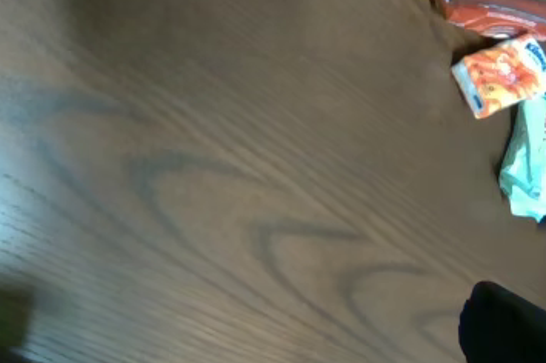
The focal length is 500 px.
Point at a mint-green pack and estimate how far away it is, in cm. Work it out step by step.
Pixel: (528, 177)
Edges: (521, 216), (543, 95)
Span in the image = √((543 − 521)² + (216 − 95)²) = 123 px
Actual span ≈ 11.3 cm
Distance = focal length × actual span ÷ span in the image = 500 × 11.3 ÷ 123 = 45.9 cm
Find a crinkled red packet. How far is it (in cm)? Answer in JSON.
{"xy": [503, 16], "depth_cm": 41.9}
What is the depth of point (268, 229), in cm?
39.5
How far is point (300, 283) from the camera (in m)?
0.41
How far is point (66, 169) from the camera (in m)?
0.33
